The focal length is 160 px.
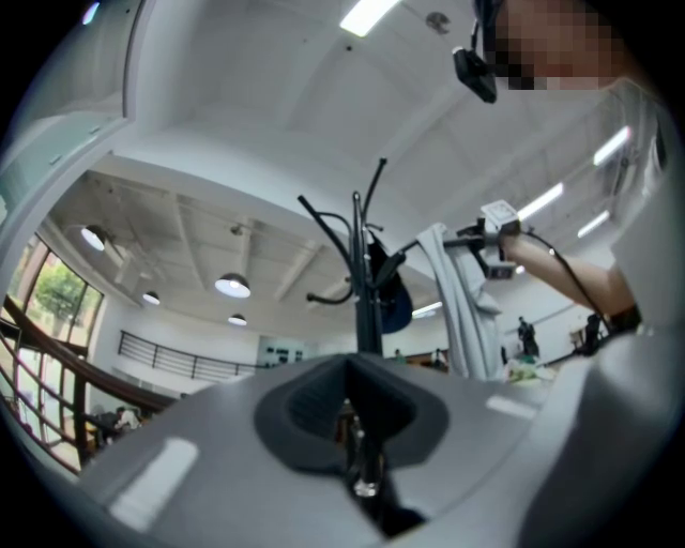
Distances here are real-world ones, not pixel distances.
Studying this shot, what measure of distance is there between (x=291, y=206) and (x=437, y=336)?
5919 mm

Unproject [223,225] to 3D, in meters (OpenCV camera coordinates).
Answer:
(-2.404, -0.976, 2.713)

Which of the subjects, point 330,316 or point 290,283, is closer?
point 290,283

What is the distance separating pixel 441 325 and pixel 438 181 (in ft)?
15.45

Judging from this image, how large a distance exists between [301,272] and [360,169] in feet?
9.56

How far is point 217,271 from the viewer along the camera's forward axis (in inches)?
152.33

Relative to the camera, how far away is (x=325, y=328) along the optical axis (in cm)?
623.8

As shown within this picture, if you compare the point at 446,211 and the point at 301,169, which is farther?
the point at 446,211

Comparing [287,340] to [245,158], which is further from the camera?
[287,340]

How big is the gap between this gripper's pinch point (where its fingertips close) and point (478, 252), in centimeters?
34.4

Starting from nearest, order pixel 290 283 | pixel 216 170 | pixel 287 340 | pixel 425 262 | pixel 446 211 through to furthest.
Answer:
1. pixel 216 170
2. pixel 425 262
3. pixel 446 211
4. pixel 290 283
5. pixel 287 340

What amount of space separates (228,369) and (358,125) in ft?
21.60

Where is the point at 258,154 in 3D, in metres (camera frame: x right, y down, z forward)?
(-0.746, -1.049, 1.126)

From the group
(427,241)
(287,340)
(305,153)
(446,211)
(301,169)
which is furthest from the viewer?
(287,340)

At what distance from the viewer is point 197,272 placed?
3.44 meters

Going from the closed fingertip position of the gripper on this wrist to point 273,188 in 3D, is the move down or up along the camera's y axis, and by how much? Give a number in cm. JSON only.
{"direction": "up", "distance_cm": 67.8}

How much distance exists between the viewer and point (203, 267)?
365.7 cm

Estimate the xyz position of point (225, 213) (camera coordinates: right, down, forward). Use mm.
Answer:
(-2192, -1125, 2496)

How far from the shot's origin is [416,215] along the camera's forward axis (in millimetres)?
2649

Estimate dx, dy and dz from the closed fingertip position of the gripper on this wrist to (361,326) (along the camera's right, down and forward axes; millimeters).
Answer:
(25, 47, 185)

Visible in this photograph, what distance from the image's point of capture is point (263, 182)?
102.3 centimetres

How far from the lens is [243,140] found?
1096mm

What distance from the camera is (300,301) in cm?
553.3

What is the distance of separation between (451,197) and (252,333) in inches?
256.77

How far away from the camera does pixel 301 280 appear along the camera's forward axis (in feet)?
14.95

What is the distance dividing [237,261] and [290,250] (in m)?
1.51

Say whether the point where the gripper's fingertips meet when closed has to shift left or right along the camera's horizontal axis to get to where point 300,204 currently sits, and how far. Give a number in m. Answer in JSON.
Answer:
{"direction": "left", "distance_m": 0.331}
